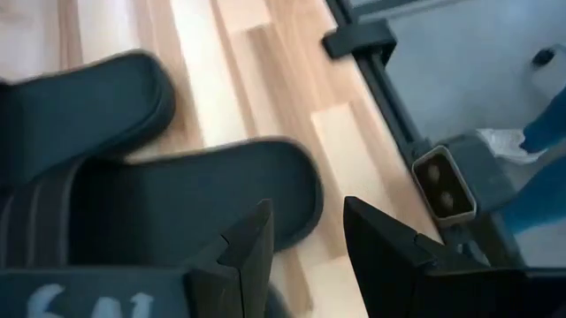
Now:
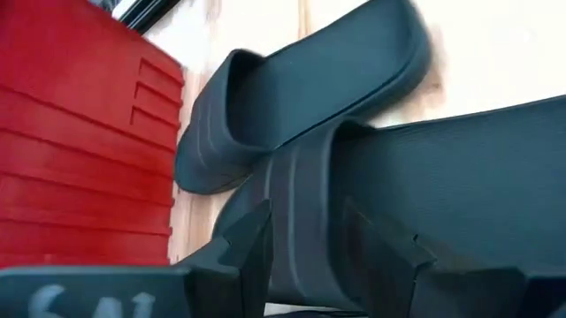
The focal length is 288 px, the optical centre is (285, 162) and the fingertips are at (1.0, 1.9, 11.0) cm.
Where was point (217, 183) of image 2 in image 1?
out of view
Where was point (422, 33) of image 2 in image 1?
[165, 88]
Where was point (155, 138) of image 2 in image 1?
out of view
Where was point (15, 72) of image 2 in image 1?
out of view
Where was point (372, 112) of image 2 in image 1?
[132, 147]
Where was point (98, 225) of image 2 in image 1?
out of view
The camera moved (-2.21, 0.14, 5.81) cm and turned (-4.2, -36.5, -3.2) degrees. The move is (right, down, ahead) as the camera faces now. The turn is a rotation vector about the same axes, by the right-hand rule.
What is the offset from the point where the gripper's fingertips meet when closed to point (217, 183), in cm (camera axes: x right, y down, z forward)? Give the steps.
Same point in image 1: out of view, so can't triangulate
Estimated depth ~ 24.6 cm
Right of the camera = (x - centre x) * depth / focal length = (217 - 285) * 24.6 / 288 = -5.8 cm
Down from the camera = (y - centre y) * depth / focal length = (183 - 162) * 24.6 / 288 = 1.8 cm
From the fingertips = (right, down, depth) - fingertips = (-5.8, 1.8, 24.6) - (1.0, 1.9, 11.0) = (-6.8, -0.1, 13.6) cm
Is that point where the fingertips would close? no
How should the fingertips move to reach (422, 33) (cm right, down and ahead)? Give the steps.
Same point in image 1: (165, 88)
Lens distortion: small
Corrected for the turn = (165, 88) rotated by (4.2, 36.5, 3.2) degrees = (361, 67)
Shift in x = 361 - 422 = -61 px
Pixels from centre = 361 - 285 = 76 px
Depth = (focal length * move right - pixels from centre * move ahead) / shift = (288 * (-2.21) - 76 * 5.81) / (-61) = (-636.48 - 441.56) / (-61) = -1078.04 / (-61) = 17.7 cm
Right of the camera ~ 8.5 cm
Down from the camera ~ -8.1 cm
From the fingertips = (right, down, depth) - fingertips = (8.5, -8.1, 17.7) - (1.0, 1.9, 11.0) = (7.5, -10.0, 6.7) cm
Is that point where the fingertips would close? no
